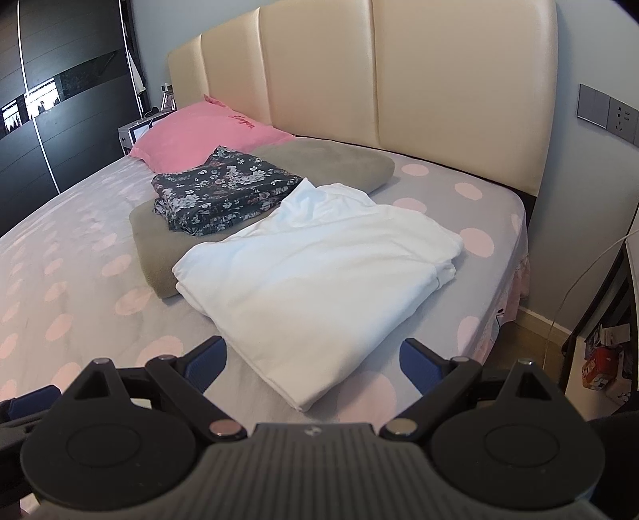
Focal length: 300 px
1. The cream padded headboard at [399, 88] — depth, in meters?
0.679 m
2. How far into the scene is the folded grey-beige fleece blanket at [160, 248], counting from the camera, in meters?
0.429 m
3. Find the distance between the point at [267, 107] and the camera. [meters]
1.052 m
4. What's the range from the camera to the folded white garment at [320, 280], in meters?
0.353 m
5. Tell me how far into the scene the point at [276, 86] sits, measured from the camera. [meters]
0.955 m
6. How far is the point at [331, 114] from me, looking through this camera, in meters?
0.883 m
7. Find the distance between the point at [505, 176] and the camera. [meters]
0.615 m
